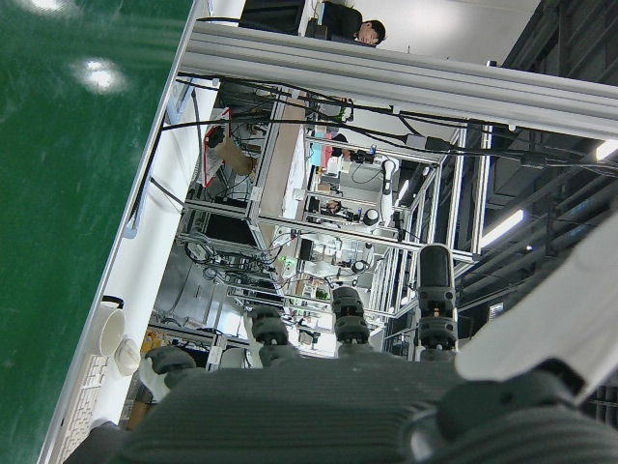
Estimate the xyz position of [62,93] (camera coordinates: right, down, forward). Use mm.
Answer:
(-136, -78, 244)

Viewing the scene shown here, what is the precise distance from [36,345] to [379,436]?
10.43 inches

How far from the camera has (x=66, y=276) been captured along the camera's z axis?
11.25 inches

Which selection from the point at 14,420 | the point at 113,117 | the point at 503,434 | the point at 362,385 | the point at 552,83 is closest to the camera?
the point at 503,434

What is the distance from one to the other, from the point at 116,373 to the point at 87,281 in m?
0.826

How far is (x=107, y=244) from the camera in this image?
1.103 ft

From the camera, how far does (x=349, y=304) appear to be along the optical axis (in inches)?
9.76

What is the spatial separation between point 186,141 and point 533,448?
121.2 centimetres

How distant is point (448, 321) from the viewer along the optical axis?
0.239m

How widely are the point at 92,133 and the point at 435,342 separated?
0.792 feet

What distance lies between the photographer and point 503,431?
6.1 centimetres

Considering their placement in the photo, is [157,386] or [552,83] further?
[552,83]

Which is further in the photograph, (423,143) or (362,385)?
(423,143)

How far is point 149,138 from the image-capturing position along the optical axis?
14.89 inches

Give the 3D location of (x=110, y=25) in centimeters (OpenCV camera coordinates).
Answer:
(-12.5, -13.1, 27.9)

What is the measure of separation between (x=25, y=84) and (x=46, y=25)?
33 mm

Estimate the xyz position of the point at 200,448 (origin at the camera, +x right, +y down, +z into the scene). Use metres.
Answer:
(-0.019, 0.036, 0.076)

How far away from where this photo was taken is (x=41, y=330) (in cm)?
26.9

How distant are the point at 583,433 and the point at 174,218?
123.1 cm

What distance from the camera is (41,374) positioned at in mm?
278

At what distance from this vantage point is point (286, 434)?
0.240 feet

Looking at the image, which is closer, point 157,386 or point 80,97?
point 157,386

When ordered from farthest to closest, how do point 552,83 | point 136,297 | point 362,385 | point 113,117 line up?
point 136,297, point 552,83, point 113,117, point 362,385
